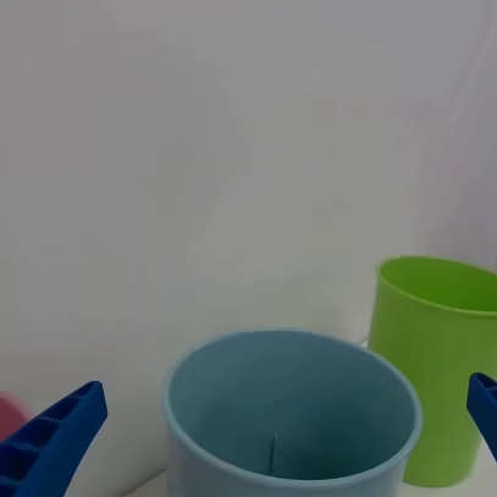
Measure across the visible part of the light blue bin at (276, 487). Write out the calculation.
Actual size ≈ 13.4 cm
Edges: (167, 487), (397, 487)
Size in the image = 397 - 167 = 230 px
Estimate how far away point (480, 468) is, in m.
0.574
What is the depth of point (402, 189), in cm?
75.4
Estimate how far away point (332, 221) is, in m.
0.629
